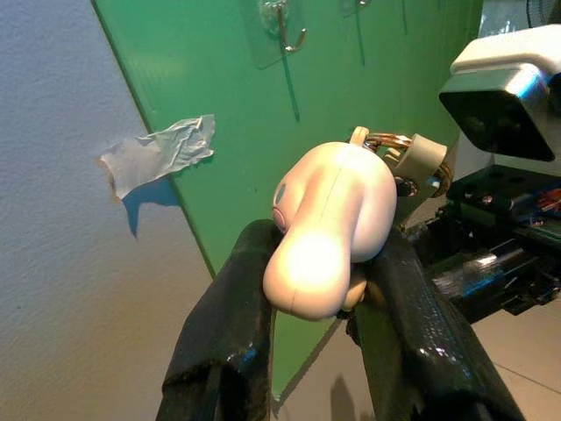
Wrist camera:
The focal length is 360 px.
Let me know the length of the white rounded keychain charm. 0.038 m.
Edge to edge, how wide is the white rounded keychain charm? About 0.026 m across.
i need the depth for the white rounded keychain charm Somewhere near 0.069 m.
